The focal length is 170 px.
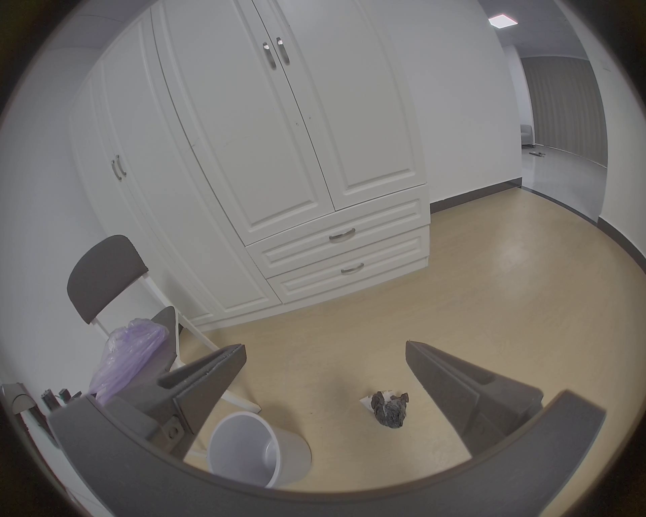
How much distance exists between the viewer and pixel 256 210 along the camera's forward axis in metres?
0.624

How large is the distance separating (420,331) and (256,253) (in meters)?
0.739

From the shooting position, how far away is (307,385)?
577 mm

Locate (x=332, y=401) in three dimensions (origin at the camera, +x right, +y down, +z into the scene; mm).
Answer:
(30, 491, 504)

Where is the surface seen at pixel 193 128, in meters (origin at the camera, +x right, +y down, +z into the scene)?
(-0.457, -0.455, 0.429)

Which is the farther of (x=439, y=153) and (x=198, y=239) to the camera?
(x=439, y=153)

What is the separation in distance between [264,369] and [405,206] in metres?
0.927

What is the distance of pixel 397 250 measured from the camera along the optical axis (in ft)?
2.532

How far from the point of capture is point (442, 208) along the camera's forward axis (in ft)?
4.095

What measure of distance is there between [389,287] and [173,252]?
1072 mm

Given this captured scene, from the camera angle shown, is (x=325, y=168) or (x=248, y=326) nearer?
(x=325, y=168)

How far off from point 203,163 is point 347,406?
0.982 m

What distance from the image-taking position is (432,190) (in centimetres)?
117.8

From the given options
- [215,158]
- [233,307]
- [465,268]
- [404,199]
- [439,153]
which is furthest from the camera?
[439,153]

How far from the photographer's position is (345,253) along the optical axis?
75.6 cm

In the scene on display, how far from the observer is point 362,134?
51.1cm

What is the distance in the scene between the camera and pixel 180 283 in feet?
2.524

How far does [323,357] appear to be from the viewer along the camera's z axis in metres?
0.660

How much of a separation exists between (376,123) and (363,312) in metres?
0.767

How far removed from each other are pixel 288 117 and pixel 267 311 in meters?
0.900

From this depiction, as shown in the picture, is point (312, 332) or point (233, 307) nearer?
point (312, 332)

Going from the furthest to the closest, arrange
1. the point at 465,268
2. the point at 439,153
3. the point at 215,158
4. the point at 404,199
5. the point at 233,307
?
the point at 439,153, the point at 233,307, the point at 465,268, the point at 404,199, the point at 215,158

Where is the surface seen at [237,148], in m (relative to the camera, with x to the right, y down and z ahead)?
(-0.296, -0.376, 0.499)
